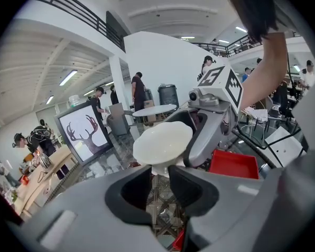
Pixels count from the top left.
The z-distance from the camera to the surface at (127, 103) is 2.56 m.
Straight-line distance, the surface at (109, 108) to the surface at (143, 56): 3.27 m.
The surface at (89, 154) and the surface at (171, 100) are 2.40 m apart.
Comparing how far the surface at (109, 108) and the surface at (89, 154) are from the camera, the nearer is the surface at (89, 154).
The estimated depth of the surface at (179, 91) from the camera is 2.91 m.
From the viewpoint of this photo, the surface at (98, 64) is 2.21 m away.
